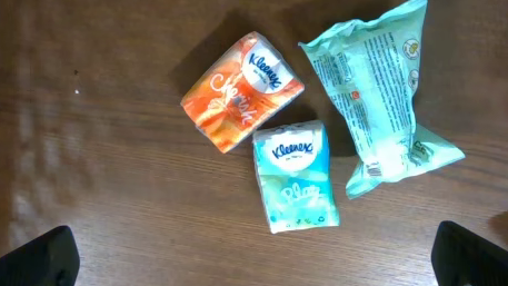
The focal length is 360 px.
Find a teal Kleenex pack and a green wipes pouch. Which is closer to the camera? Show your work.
Teal Kleenex pack: pixel (290, 145), depth ~ 25.1 cm
Green wipes pouch: pixel (364, 55), depth ~ 22.1 cm
Comparison: 22.1 < 25.1
Closer to the camera: green wipes pouch
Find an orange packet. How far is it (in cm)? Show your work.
Location: (248, 86)
Edge pixels: (197, 125), (281, 56)
Span in the image = sqrt((281 - 197)**2 + (125 - 56)**2) = 109 px
Real span ~ 7.7 cm
Distance = focal length * real span / span in the image = 360 * 7.7 / 109 = 25.4 cm
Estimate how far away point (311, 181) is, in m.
0.253
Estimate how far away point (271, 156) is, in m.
0.255
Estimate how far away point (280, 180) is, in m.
0.256
